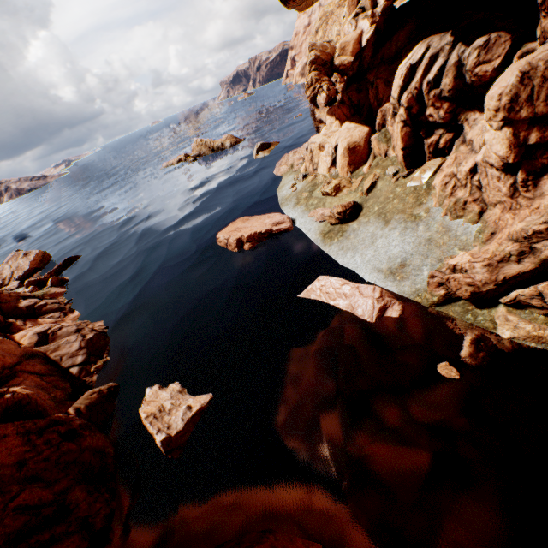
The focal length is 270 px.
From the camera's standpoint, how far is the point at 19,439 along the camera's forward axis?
7.10m

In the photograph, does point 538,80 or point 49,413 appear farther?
point 49,413

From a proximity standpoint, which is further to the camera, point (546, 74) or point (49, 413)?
point (49, 413)

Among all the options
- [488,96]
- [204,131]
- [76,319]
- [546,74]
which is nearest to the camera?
[546,74]

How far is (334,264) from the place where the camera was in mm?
12586

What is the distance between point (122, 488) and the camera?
26.1ft

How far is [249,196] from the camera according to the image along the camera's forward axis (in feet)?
76.7

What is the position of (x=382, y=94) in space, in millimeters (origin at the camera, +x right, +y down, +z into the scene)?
(5575, -9232, 14102)

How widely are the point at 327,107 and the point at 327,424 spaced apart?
154 feet

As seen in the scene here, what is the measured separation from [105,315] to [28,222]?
57.7 meters

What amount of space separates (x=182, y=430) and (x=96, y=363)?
6.83 m

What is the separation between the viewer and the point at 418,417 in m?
6.86

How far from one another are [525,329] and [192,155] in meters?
49.9

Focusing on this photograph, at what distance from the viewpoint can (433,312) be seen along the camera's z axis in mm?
8984

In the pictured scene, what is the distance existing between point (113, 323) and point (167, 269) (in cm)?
456

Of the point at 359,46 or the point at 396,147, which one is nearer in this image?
the point at 396,147

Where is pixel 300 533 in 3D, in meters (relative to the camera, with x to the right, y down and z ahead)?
(0.58, 5.62, 5.93)

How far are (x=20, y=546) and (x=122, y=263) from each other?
58.7 ft

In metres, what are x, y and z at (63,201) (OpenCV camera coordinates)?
(-47.54, -16.36, 61.97)

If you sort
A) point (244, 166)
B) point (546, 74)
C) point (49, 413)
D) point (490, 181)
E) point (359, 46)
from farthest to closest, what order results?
point (359, 46)
point (244, 166)
point (49, 413)
point (490, 181)
point (546, 74)

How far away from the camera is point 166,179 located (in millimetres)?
41469

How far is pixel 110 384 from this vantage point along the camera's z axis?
11.2 meters

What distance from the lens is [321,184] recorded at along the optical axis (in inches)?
689
